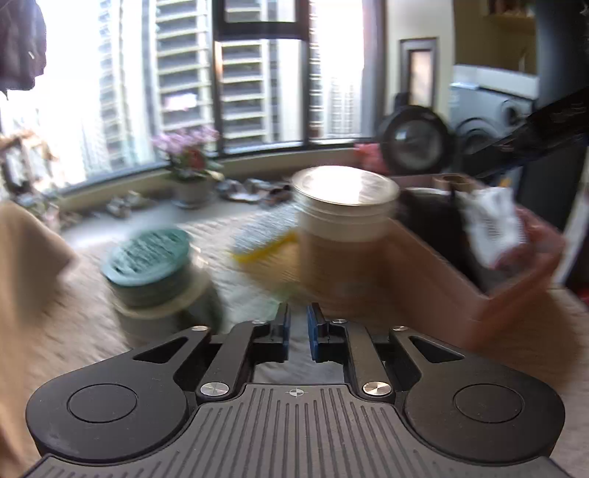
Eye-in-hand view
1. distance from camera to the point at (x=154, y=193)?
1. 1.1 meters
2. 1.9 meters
2
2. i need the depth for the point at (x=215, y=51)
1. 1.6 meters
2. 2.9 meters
1
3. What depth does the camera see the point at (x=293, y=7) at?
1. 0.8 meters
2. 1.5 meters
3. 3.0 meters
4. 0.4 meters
2
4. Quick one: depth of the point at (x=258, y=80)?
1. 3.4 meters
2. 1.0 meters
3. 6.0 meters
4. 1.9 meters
4
